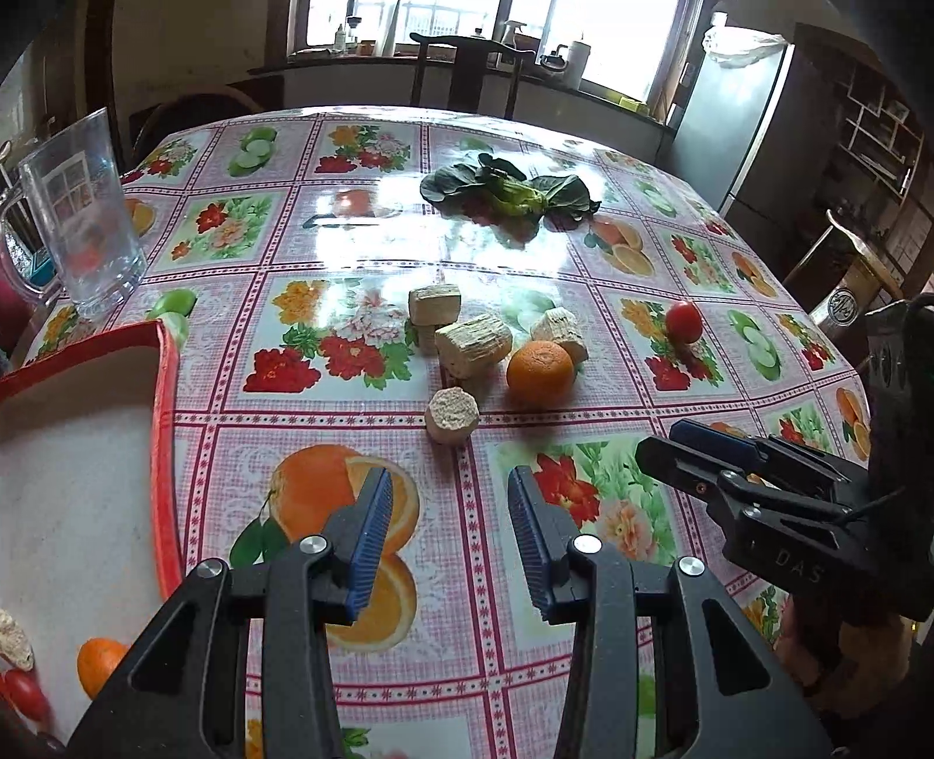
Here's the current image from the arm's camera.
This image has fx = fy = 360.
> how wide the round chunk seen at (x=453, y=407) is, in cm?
Close to 2.3 centimetres.
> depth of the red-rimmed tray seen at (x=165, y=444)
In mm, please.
Estimated at 120 millimetres.
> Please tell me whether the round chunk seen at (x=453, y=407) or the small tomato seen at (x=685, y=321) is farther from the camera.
It's the small tomato.
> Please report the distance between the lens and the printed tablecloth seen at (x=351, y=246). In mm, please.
245 millimetres from the camera.
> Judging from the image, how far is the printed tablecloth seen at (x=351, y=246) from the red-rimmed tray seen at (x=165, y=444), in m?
Estimated: 0.186 metres.
